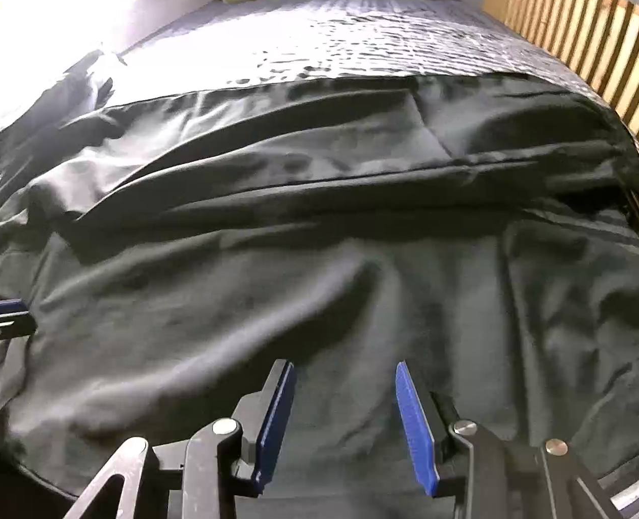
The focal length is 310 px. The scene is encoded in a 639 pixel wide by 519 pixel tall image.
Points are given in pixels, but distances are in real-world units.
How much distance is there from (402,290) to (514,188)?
0.382 ft

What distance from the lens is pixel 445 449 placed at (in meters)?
0.064

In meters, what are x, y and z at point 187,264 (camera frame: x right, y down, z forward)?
(-0.085, 0.002, 0.190)

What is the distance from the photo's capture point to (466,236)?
186mm

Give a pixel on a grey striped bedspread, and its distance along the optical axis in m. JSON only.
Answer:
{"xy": [342, 33], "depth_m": 0.457}

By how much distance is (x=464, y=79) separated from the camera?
0.277 m

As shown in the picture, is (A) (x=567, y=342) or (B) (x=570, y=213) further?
(B) (x=570, y=213)

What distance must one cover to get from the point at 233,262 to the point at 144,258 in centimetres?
7.1

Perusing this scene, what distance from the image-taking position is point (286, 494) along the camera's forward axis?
0.366 feet

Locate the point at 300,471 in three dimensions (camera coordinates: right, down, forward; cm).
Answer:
(-1.0, 9.6, 11.9)

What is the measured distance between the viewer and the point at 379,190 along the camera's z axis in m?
0.193

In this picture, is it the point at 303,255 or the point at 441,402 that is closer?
the point at 441,402

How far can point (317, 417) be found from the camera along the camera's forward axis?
5.30 inches

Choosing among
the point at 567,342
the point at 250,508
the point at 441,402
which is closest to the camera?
the point at 441,402

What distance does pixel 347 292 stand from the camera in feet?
0.560

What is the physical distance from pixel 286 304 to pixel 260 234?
5.3 centimetres

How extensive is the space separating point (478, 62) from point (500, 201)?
0.354 m

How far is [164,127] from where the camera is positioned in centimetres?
30.5
